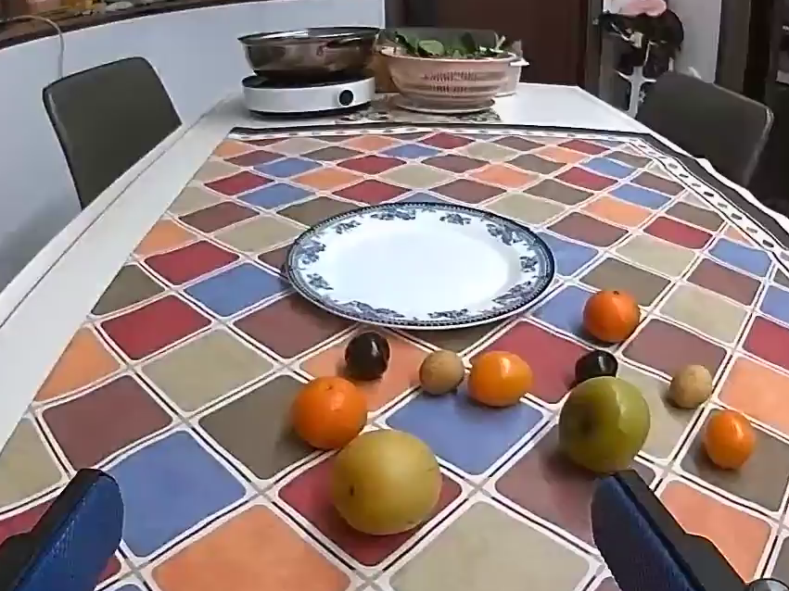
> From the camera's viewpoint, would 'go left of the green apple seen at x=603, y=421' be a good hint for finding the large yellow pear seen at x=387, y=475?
yes
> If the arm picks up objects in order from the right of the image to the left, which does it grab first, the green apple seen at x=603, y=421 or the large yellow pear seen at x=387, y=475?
the green apple
